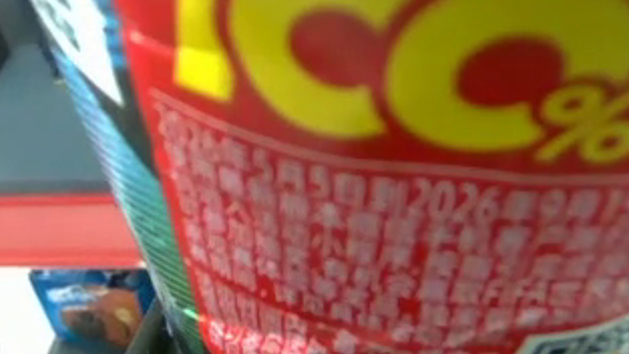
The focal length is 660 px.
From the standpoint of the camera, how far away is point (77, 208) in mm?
332

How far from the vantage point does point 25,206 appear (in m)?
0.34

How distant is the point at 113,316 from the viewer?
632 millimetres

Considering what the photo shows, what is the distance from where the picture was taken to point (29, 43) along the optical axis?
1.335ft

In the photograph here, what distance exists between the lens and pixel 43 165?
34.1 cm
